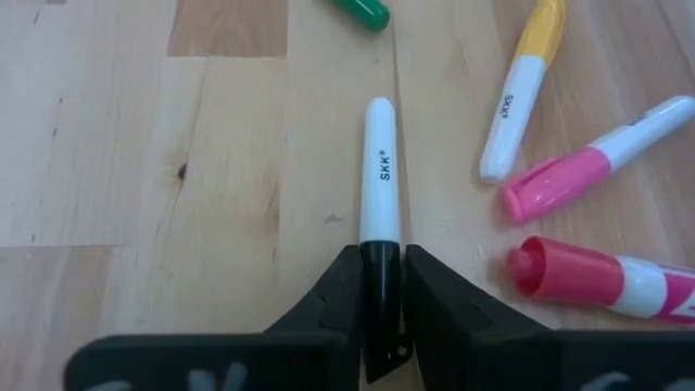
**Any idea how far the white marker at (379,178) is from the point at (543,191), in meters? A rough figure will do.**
0.05 meters.

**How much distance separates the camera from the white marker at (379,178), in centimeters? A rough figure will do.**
10 centimeters.

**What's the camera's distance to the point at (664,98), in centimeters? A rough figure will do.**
13 centimeters.

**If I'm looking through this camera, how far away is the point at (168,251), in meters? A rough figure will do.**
0.10 meters.

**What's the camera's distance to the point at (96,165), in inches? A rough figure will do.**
4 inches.

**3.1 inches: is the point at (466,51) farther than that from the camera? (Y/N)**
Y.

